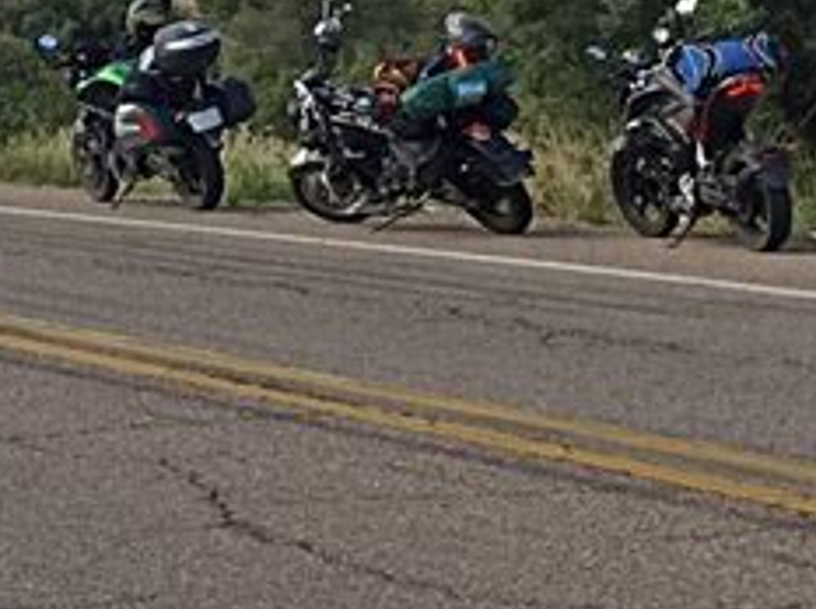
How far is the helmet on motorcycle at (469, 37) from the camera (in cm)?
1623.4
